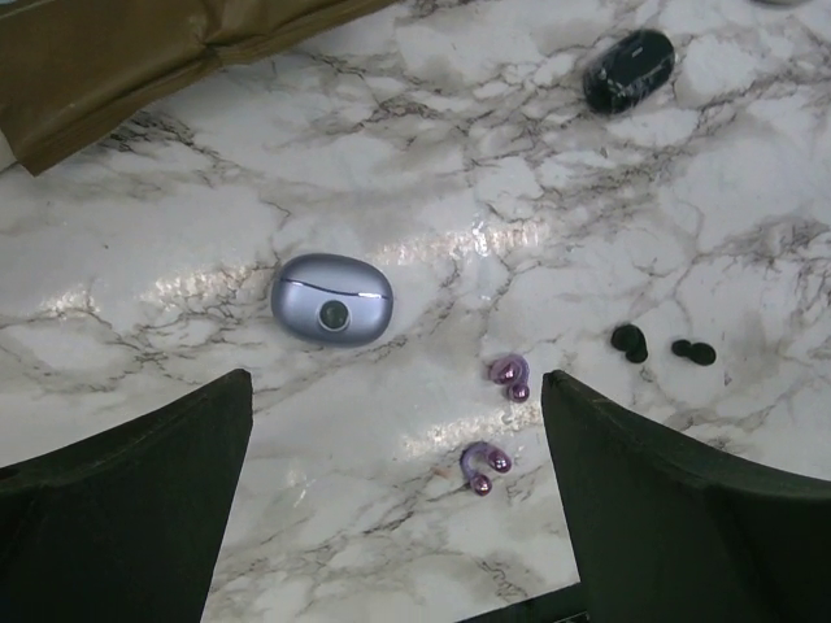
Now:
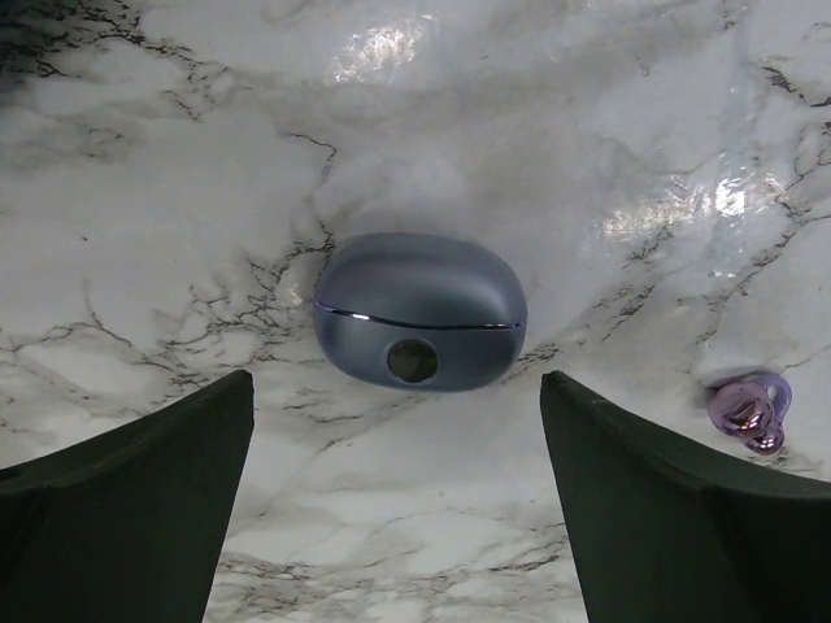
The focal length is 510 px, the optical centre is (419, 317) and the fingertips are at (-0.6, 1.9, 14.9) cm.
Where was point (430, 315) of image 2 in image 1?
[345, 286]
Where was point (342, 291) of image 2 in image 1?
[295, 272]
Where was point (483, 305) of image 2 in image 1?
[373, 285]
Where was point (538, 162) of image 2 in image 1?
[394, 232]
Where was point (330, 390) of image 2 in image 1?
[260, 367]
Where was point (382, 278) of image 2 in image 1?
[319, 266]
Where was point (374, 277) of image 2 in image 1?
[315, 266]
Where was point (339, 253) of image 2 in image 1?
[288, 262]
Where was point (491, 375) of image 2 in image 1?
[376, 333]
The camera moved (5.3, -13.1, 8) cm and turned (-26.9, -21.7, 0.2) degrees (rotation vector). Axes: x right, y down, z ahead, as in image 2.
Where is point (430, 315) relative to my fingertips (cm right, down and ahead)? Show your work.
Match in image 1: (345, 286)
Lens distortion: small
With the camera's turn undone = (345, 286) rotated by (26.9, 21.7, -0.2) degrees = (548, 11)
Parallax in y = 11 - 315 = -304 px
Pixels from centre = 11 - 317 = -306 px
Depth = (focal length * move down - pixels from centre * move ahead) / parallax = (510 * (-13.1) - (-306) * 8) / (-304) = (-6681 - (-2448)) / (-304) = -4233 / (-304) = 13.9 cm
Right of the camera = (x - centre x) * depth / focal length = (430 - 419) * 13.9 / 510 = 0.3 cm
Down from the camera = (y - centre y) * depth / focal length = (315 - 317) * 13.9 / 510 = -0.1 cm
From the fingertips = (right, down, depth) - fingertips = (0.3, -0.1, 13.9) - (-0.6, 1.9, 14.9) = (0.9, -2.0, -1.0) cm
Is that point where the fingertips would close? no
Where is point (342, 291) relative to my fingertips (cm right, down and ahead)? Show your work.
Match in image 1: (295, 272)
Lens distortion: small
With the camera's turn undone = (295, 272) rotated by (26.9, 21.7, -0.2) degrees = (490, 0)
Parallax in y = 0 - 291 = -291 px
Pixels from centre = 0 - 317 = -317 px
Depth = (focal length * move down - pixels from centre * move ahead) / parallax = (510 * (-13.1) - (-317) * 8) / (-291) = (-6681 - (-2536)) / (-291) = -4145 / (-291) = 14.2 cm
Right of the camera = (x - centre x) * depth / focal length = (342 - 419) * 14.2 / 510 = -2.1 cm
Down from the camera = (y - centre y) * depth / focal length = (291 - 317) * 14.2 / 510 = -0.7 cm
From the fingertips = (right, down, depth) - fingertips = (-2.1, -0.7, 14.2) - (-0.6, 1.9, 14.9) = (-1.5, -2.6, -0.7) cm
Is that point where the fingertips would close? no
